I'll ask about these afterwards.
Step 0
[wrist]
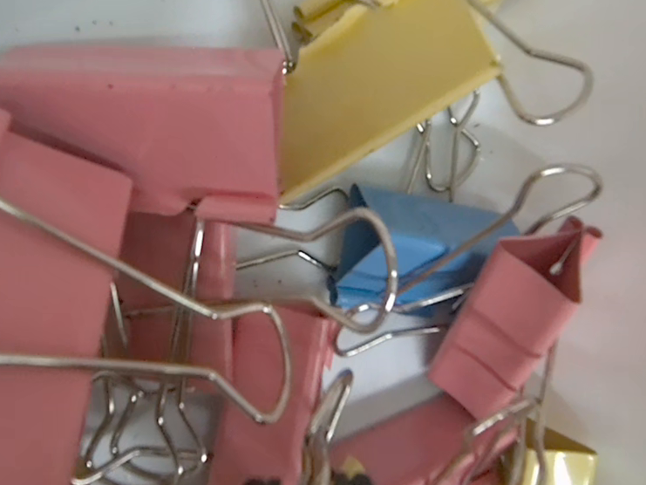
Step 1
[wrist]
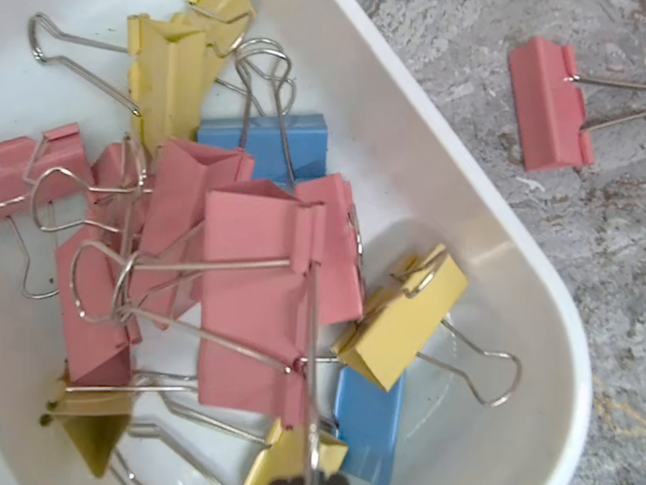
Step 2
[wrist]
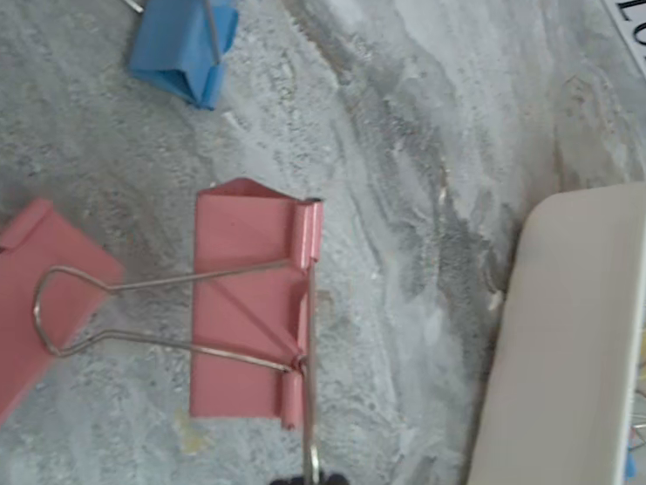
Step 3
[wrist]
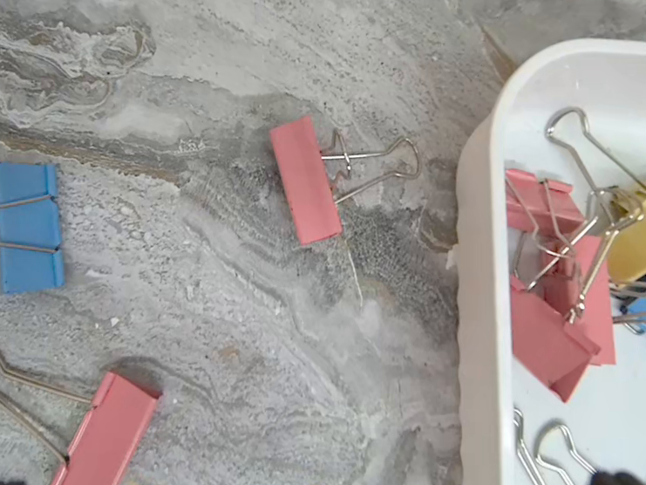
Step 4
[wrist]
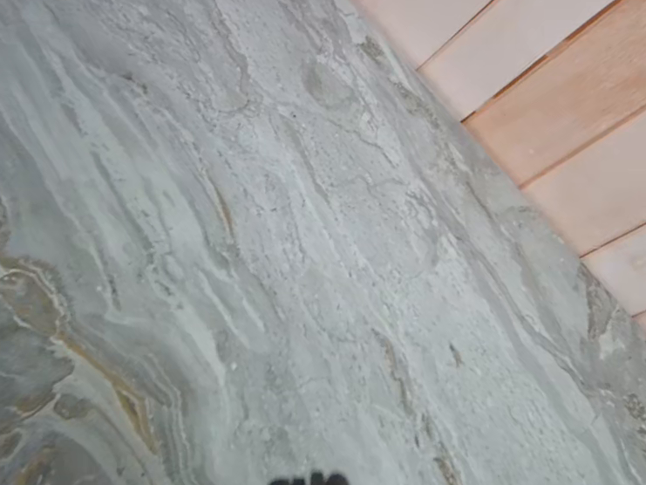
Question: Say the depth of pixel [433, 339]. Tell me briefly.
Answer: Around 11.1 inches.

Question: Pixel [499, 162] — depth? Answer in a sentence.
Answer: I'd say 16.9 inches.

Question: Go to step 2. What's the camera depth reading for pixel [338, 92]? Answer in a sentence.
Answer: The depth is 8.3 inches.

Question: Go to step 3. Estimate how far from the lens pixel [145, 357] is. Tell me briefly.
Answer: Depth: 10.2 inches.

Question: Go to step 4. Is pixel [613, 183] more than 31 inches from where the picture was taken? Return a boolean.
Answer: false

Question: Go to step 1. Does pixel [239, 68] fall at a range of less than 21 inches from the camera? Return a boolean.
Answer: true

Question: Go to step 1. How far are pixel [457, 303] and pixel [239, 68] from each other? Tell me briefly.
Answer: Best guess: 4.9 inches.

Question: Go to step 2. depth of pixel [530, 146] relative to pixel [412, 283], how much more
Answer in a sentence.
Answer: I'd say 2.6 inches.

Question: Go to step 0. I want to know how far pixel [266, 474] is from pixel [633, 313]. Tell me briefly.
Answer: Roughly 3.4 inches.

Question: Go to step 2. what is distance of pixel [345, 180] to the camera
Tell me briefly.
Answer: 8.4 inches.

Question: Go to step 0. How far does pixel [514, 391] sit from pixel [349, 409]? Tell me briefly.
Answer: 1.6 inches

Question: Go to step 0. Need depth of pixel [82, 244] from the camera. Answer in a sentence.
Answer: I'd say 3.5 inches.

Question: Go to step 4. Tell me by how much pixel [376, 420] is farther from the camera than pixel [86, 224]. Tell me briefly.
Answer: Around 1.9 inches deeper.

